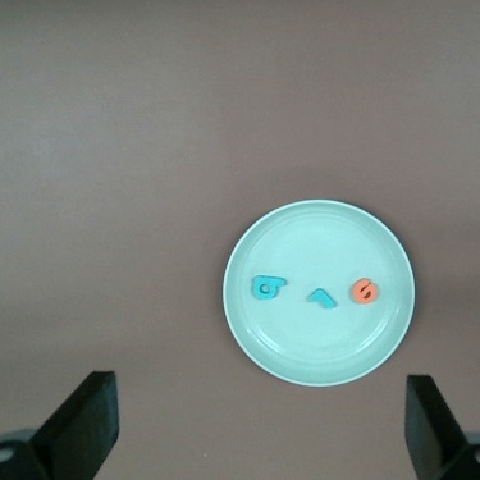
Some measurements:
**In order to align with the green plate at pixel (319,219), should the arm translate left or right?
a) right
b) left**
a)

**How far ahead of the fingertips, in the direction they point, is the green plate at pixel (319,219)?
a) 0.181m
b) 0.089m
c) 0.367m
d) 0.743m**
c)

